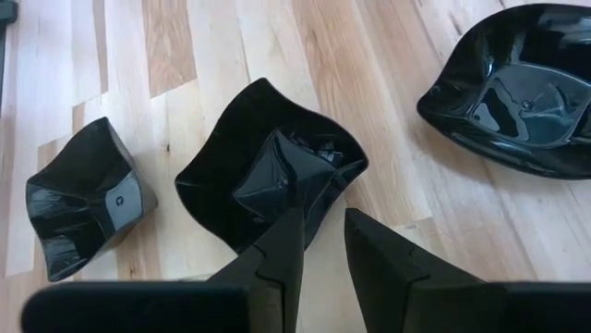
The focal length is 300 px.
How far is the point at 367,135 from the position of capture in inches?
7.29

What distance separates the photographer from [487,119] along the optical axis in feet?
0.472

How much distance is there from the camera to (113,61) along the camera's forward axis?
0.276 m

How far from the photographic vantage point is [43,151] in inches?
10.91

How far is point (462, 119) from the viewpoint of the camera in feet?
0.482

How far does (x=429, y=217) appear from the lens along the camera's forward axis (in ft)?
0.536

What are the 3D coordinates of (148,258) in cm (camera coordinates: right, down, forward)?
(-10.7, 6.6, 21.5)

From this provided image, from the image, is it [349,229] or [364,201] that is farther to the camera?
[364,201]

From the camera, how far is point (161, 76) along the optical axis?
0.254 metres

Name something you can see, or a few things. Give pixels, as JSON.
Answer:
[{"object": "square plate", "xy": [268, 176]}]

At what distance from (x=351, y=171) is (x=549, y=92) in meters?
0.101

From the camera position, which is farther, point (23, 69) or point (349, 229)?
point (23, 69)

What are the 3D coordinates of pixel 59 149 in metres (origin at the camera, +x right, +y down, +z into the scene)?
(-0.217, -0.017, 0.271)

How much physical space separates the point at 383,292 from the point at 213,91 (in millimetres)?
202

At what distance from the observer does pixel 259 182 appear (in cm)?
18.0

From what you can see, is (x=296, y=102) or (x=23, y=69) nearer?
(x=296, y=102)

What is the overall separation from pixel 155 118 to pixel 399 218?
20.2cm

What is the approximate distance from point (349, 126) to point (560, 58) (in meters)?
0.107
